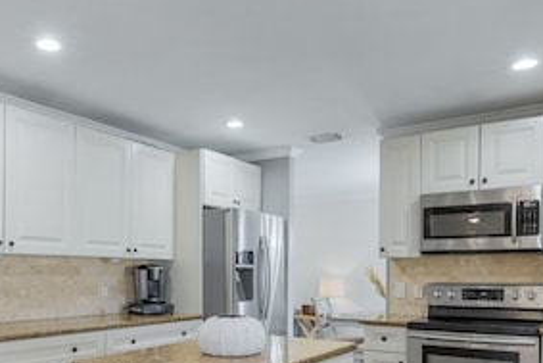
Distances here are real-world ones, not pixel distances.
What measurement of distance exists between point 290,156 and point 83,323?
2626 mm

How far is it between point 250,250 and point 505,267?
1.90 metres

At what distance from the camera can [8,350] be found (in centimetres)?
262

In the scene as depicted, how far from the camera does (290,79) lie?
3.38 metres

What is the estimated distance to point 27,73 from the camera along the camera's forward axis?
10.1 feet

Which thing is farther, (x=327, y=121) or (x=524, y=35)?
(x=327, y=121)

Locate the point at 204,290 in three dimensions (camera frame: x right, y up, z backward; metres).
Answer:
(-0.57, -0.91, -4.28)

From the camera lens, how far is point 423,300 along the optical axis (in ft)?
13.8

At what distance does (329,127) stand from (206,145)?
1.17 m

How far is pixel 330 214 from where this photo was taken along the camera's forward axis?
28.3ft

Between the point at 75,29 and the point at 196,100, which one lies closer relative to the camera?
the point at 75,29

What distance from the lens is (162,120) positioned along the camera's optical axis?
4.13 metres

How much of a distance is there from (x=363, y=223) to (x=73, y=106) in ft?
18.0

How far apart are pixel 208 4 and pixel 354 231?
6.31 metres

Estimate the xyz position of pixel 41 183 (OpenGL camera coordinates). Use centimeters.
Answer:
(-151, -1, -331)

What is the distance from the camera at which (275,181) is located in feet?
17.1

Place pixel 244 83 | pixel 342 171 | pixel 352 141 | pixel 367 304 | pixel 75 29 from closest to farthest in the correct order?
pixel 75 29 < pixel 244 83 < pixel 352 141 < pixel 342 171 < pixel 367 304

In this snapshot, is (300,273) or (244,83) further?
(300,273)

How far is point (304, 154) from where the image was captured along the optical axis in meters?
5.60

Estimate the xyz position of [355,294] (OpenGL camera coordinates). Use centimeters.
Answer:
(126, -176, -816)

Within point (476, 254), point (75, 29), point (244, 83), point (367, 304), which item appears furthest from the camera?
point (367, 304)

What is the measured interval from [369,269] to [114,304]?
4542 millimetres

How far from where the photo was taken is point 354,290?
8186mm
